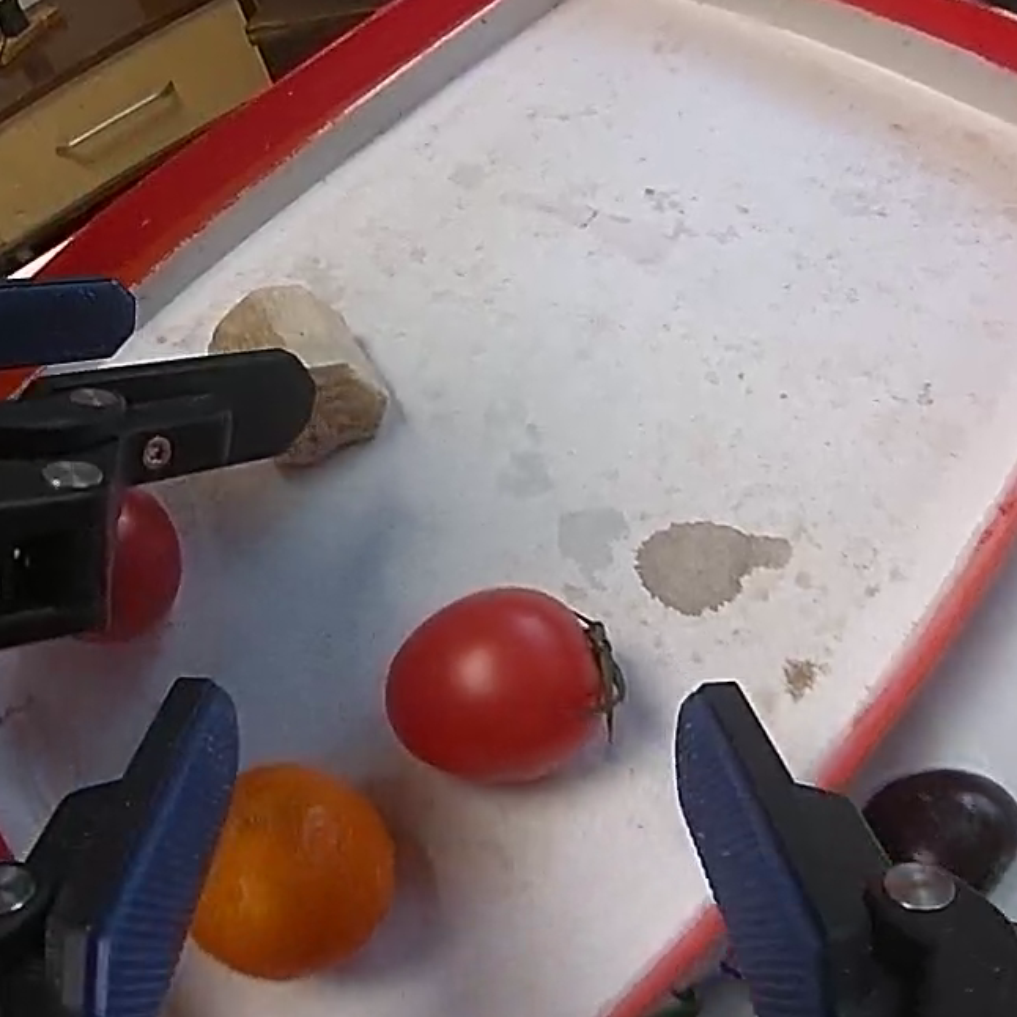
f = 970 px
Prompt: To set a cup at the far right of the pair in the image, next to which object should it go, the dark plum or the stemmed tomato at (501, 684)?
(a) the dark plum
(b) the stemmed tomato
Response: a

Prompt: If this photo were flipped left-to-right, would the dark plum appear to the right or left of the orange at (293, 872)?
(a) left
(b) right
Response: a

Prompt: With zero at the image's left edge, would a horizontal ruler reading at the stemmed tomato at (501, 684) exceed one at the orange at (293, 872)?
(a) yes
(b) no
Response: a

